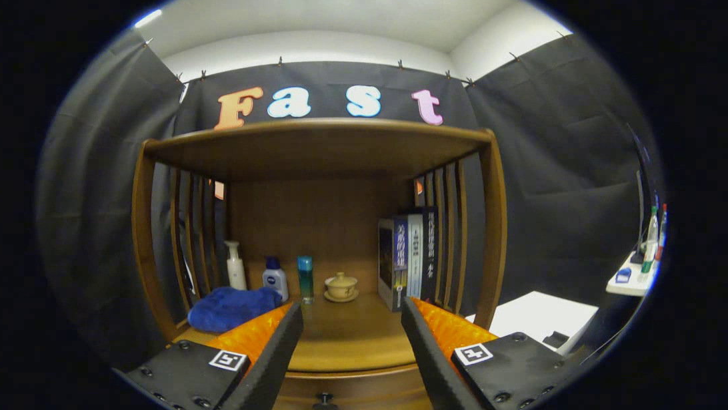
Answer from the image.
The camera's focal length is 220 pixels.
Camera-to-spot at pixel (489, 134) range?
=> The estimated depth of the spot at pixel (489, 134) from the camera is 0.303 m.
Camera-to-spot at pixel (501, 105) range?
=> The estimated depth of the spot at pixel (501, 105) from the camera is 1.159 m.
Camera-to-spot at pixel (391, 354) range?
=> The estimated depth of the spot at pixel (391, 354) from the camera is 0.277 m.
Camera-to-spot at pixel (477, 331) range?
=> The estimated depth of the spot at pixel (477, 331) from the camera is 0.081 m.
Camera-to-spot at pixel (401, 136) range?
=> The estimated depth of the spot at pixel (401, 136) from the camera is 0.297 m.
